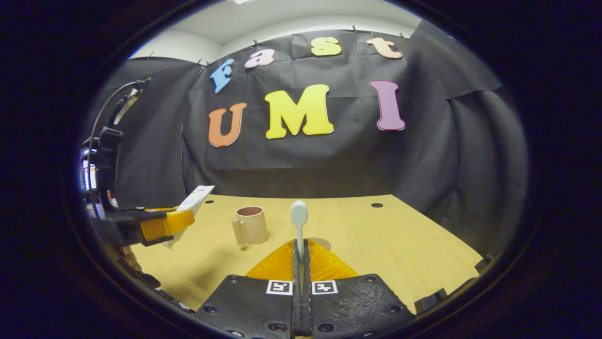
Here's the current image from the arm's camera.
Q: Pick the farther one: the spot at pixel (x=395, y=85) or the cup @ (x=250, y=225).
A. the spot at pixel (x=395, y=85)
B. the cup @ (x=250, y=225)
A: A.
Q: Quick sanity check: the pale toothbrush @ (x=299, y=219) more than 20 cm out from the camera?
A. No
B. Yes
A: A.
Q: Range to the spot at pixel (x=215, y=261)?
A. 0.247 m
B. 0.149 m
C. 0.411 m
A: A.
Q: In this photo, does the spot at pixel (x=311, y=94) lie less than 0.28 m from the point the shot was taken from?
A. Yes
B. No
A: B.
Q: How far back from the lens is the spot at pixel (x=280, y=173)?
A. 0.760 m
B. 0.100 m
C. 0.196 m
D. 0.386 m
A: A.
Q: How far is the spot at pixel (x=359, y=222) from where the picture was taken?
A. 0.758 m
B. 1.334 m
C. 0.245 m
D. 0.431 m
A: D.
